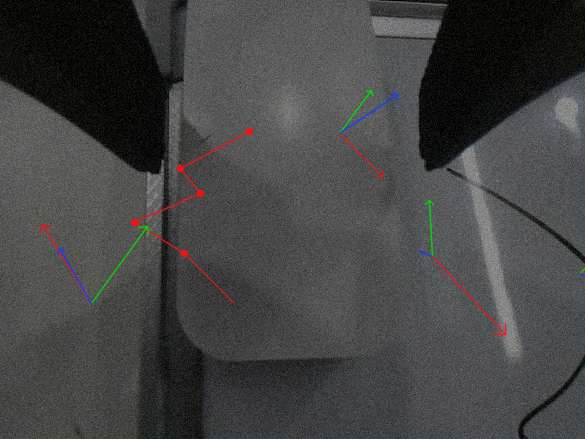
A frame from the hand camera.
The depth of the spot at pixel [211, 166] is 123 millimetres.
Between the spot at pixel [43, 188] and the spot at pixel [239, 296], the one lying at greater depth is the spot at pixel [43, 188].
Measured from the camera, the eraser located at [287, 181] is 124 millimetres away.
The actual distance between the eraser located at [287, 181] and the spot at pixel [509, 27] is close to 66 millimetres.
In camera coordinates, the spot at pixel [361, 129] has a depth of 132 millimetres.
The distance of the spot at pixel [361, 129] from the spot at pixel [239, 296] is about 60 millimetres.
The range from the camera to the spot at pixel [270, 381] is 137 millimetres.
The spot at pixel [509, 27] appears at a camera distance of 71 millimetres.
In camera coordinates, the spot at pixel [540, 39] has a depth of 66 millimetres.
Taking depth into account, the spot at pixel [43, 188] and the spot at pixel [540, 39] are 153 millimetres apart.
